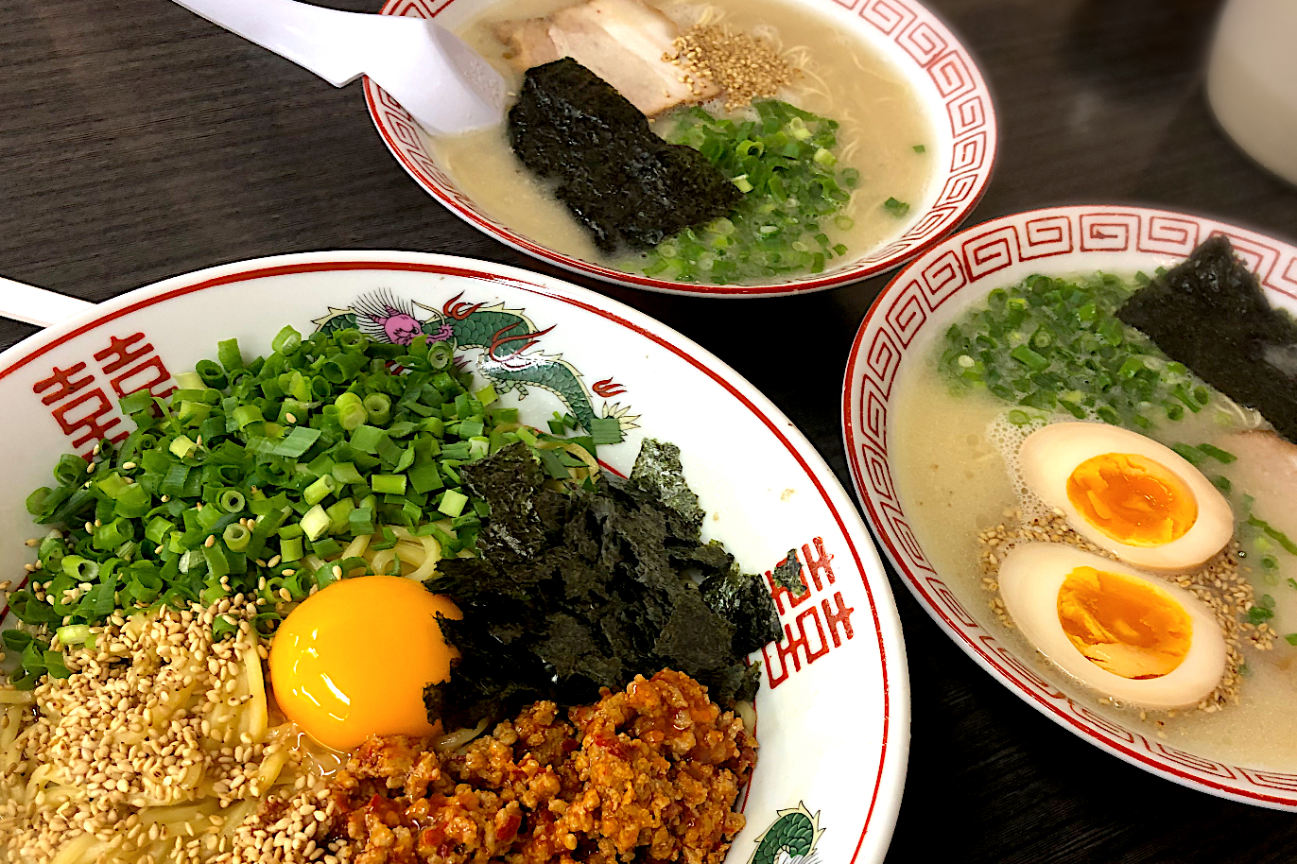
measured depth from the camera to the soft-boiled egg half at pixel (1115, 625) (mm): 273
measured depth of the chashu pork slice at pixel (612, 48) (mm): 386
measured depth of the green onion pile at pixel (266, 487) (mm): 248
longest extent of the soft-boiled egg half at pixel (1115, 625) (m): 0.059
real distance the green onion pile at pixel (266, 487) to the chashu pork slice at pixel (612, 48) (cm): 21.9
